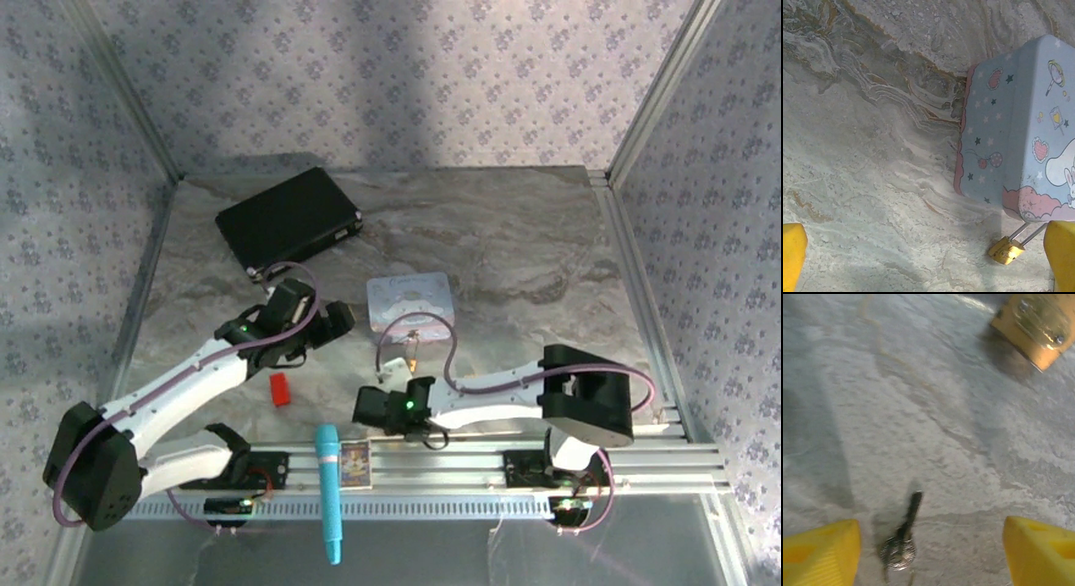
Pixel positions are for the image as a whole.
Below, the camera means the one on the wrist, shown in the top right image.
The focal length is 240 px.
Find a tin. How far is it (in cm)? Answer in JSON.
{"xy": [1039, 134], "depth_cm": 15.9}
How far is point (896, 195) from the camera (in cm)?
19.3
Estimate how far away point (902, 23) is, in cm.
18.9
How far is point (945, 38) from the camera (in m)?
0.208
